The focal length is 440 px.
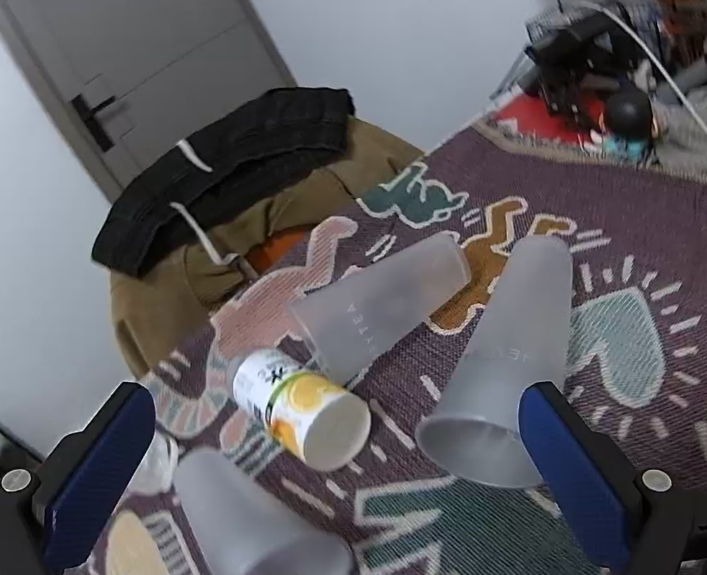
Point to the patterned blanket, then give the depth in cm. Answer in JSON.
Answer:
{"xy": [690, 259], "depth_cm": 29.9}

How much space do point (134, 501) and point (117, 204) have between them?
48.2cm

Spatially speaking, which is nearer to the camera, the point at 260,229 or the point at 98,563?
the point at 98,563

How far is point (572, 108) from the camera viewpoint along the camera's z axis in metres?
0.475

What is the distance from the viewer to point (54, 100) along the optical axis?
118.4cm

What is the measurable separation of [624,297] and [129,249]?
2.112ft

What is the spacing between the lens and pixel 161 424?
435 mm

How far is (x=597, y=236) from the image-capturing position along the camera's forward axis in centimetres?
37.1

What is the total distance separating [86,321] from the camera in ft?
4.986

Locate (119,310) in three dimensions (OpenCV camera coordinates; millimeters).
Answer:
(-367, 42, 628)

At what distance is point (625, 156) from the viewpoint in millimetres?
408

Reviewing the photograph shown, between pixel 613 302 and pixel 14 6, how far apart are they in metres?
1.801

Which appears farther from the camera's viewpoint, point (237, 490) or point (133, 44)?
point (133, 44)

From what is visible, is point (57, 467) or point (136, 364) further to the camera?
point (136, 364)

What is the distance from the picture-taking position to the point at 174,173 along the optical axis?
660 mm

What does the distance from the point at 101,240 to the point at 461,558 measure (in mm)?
658

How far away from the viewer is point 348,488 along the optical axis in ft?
1.009

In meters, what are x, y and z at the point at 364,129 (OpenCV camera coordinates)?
(0.019, -0.243, 0.653)
